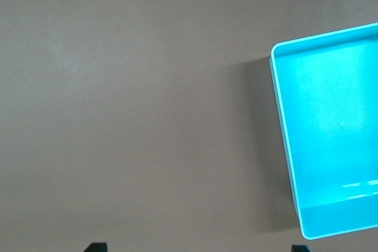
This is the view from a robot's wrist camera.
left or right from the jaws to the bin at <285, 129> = right
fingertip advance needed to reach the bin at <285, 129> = 333 millimetres
